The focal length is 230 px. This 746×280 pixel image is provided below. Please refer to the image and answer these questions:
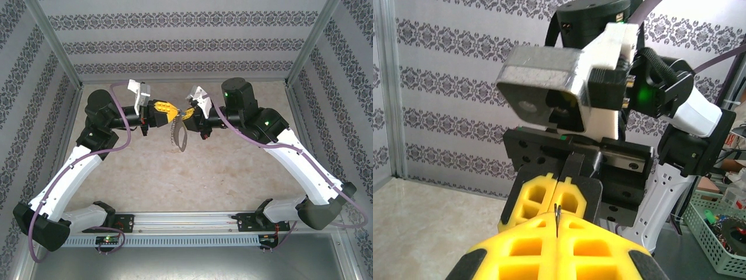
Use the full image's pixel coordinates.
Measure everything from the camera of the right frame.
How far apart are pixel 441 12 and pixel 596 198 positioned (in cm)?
74.4

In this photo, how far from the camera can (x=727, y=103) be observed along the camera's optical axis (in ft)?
2.12

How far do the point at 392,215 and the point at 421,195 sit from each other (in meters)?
0.11

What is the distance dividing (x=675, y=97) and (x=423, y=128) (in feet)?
2.63

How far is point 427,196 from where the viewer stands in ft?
2.41

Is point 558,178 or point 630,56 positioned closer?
point 630,56

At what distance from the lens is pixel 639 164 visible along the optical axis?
0.15 metres

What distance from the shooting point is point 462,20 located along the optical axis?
652mm

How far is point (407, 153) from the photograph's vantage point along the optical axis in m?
0.83

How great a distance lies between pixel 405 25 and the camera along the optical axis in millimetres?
669

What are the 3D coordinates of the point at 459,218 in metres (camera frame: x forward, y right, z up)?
(0.672, -0.285, -0.225)

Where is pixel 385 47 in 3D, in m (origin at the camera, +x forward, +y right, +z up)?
(0.675, -0.506, 0.281)

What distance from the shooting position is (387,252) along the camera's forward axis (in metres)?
0.54

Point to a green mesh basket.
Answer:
(714,233)

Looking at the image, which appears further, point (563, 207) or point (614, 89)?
point (563, 207)

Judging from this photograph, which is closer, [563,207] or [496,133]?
[563,207]

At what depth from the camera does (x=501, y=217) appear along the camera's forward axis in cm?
13.4

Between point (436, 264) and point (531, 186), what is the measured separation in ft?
1.77
